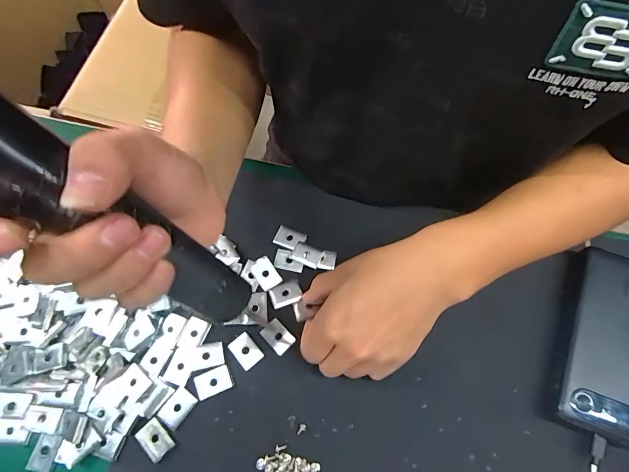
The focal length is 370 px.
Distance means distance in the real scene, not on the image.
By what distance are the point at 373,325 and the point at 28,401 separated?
0.293m

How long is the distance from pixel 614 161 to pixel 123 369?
0.421m

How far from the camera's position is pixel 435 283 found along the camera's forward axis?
25.1 cm

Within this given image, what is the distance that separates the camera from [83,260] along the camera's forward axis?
16.9cm

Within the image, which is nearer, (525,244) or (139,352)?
(525,244)

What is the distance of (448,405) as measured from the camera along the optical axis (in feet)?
0.999

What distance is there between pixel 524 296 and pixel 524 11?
0.247m

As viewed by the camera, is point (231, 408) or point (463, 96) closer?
point (463, 96)

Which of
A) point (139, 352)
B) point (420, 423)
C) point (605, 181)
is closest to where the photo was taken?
point (605, 181)

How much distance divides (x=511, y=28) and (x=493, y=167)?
0.116m

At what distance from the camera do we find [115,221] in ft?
0.562

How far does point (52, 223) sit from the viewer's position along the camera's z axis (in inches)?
6.70

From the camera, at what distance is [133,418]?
314 mm

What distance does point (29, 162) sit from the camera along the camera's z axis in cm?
15.8

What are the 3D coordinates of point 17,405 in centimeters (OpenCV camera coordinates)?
(-24.1, 13.9, 32.5)

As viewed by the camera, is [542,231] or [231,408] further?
[231,408]

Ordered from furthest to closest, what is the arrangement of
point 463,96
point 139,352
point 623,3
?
point 139,352
point 463,96
point 623,3

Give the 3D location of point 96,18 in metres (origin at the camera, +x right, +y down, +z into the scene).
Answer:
(-0.579, -0.583, 1.069)

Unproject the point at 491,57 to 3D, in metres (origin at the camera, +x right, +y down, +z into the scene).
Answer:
(0.094, -0.094, 0.191)

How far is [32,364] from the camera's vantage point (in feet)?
1.078

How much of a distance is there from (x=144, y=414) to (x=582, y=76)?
1.241ft

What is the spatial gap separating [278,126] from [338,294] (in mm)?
167

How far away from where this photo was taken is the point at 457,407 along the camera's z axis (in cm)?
30.3
